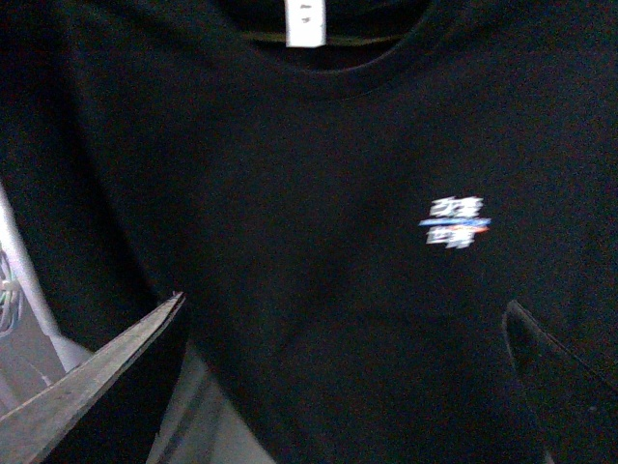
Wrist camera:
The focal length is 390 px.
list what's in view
A black shirt with a small chest print and a pale neck label, two gripper fingers, and a pale surface with some white wire-like items at the left edge.
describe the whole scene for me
A black top fills most of the frame, with its round neckline at the top and a small white, blue and red print on the chest. Two dark gripper fingers reach in from the lower left and lower right. Behind the shirt there's a pale grey background, with some white wire-like items at the left edge.
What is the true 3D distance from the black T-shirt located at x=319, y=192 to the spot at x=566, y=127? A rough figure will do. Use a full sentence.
Taking depth into account, the black T-shirt located at x=319, y=192 and the spot at x=566, y=127 are 0.15 m apart.
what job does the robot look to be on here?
Handling a piece of clothing, maybe hanging or folding it.
